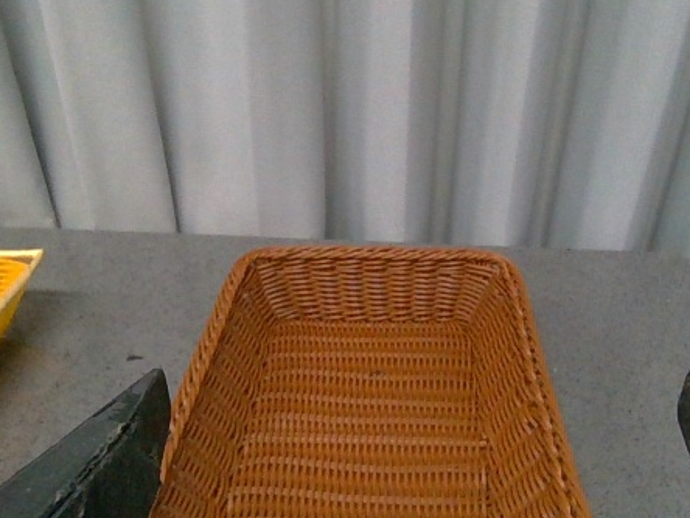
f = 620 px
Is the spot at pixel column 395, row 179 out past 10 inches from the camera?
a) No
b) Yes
b
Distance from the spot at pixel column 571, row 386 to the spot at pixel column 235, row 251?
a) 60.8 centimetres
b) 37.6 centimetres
b
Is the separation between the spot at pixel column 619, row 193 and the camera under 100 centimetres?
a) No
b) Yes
b
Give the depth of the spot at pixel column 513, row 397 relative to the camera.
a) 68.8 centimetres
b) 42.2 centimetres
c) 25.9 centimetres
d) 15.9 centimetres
b
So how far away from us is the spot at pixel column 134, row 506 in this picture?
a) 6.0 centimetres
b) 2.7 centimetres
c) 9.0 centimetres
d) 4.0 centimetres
c
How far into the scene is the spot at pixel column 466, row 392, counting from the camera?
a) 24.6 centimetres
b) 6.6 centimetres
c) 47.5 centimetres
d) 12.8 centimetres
c
